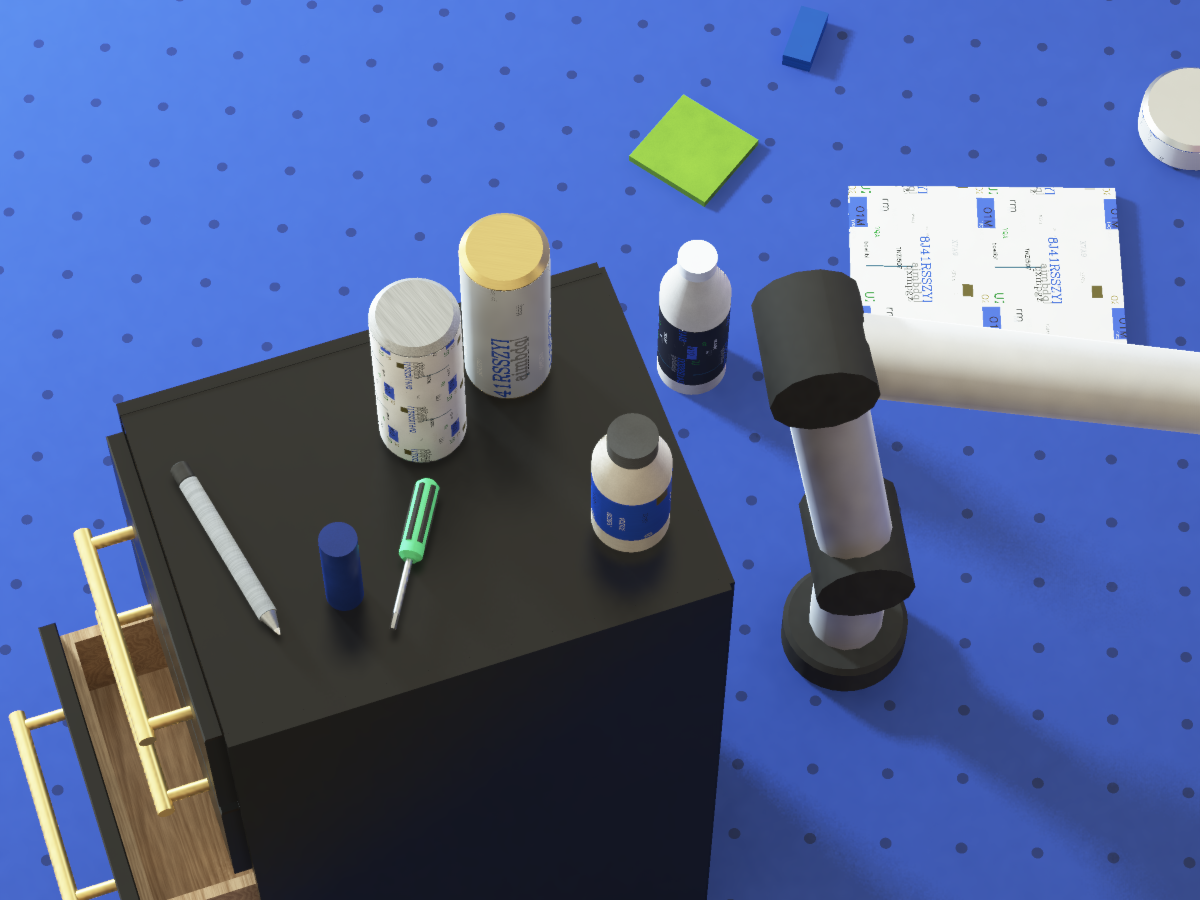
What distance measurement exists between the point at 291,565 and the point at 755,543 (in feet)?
2.287

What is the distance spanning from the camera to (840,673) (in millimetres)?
2597

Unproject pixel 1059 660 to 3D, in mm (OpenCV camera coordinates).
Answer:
(350, 160, 2639)

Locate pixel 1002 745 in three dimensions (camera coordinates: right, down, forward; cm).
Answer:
(30.2, 22.2, 260.5)

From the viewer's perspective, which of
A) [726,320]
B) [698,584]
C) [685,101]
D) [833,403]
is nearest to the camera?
[698,584]

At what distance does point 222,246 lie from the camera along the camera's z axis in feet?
9.233

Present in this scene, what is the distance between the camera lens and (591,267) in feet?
7.086

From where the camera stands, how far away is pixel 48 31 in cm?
291.6

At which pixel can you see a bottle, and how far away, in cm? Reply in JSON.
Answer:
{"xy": [693, 321], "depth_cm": 265.1}

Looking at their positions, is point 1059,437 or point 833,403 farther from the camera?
point 1059,437

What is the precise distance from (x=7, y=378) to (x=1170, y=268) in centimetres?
93.9

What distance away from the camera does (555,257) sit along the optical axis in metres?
2.811

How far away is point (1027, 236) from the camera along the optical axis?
2.811 meters

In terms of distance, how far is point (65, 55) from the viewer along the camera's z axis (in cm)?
290.5

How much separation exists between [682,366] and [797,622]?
23.5 centimetres

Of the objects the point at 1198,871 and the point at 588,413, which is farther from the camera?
the point at 1198,871

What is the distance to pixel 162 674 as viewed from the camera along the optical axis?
237.8cm

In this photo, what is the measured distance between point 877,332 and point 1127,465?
53.7 cm

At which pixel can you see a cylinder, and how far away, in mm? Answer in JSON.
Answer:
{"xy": [341, 566], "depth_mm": 1994}
